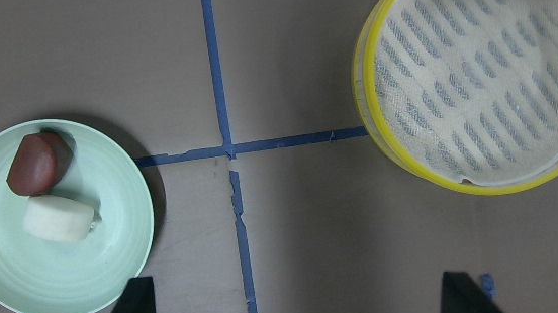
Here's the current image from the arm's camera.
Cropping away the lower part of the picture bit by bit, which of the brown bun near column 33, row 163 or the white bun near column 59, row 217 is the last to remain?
The brown bun.
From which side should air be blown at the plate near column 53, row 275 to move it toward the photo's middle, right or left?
Left.
